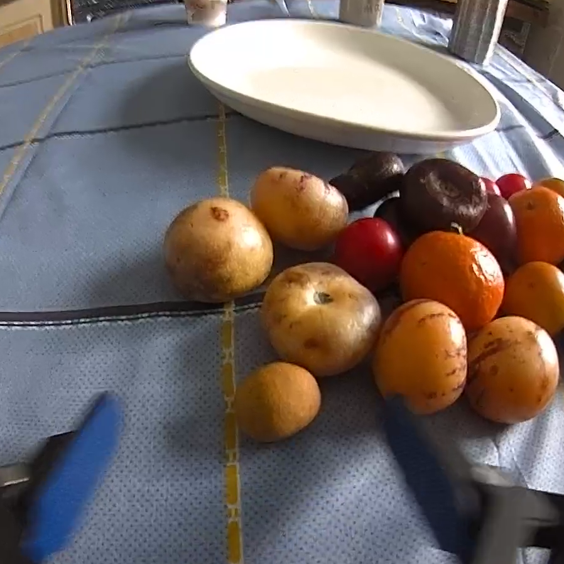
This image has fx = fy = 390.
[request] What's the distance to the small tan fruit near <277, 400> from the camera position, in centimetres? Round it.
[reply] about 12 cm
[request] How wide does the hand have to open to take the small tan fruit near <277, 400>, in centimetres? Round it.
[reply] about 3 cm
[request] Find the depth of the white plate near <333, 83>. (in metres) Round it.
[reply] about 0.29 m
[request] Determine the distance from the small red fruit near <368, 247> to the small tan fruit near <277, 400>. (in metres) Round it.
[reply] about 0.08 m
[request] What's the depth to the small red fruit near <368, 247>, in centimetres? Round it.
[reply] about 15 cm
